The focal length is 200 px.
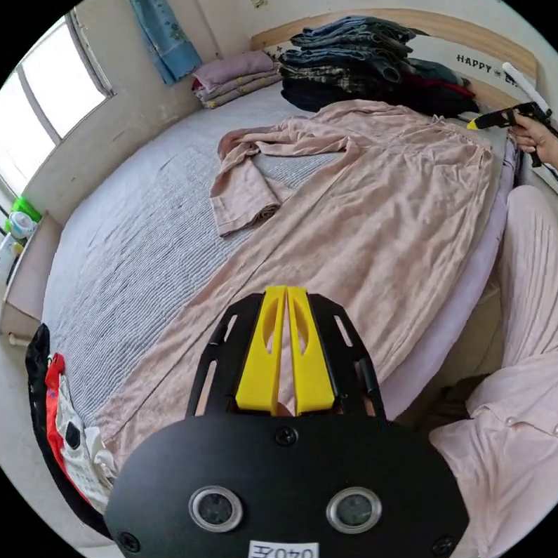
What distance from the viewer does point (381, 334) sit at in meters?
0.207

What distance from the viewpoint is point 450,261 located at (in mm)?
220

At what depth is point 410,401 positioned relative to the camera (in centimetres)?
18.1

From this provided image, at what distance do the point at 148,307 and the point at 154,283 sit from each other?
50mm

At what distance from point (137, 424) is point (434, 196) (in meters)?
0.635

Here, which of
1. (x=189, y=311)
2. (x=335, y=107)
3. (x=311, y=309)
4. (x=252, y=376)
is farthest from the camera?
(x=335, y=107)

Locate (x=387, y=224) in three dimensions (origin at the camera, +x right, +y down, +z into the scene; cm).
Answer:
(16.6, -8.5, 27.1)

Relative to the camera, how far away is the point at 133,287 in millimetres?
374

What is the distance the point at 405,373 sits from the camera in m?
0.186

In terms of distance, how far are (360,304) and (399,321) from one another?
0.054 m

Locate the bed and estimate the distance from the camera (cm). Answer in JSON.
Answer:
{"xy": [133, 247], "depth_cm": 45.7}

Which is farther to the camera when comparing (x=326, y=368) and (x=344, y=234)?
(x=344, y=234)

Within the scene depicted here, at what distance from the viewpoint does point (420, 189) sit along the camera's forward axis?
285mm

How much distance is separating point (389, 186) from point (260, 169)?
30.3 centimetres

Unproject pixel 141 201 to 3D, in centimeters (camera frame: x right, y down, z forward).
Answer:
(-50.9, -28.3, 59.8)

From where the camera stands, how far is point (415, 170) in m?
0.307

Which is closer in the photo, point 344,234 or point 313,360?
point 313,360

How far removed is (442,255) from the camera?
0.226 metres

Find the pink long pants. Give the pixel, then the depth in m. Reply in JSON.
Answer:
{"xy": [371, 219], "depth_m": 0.282}
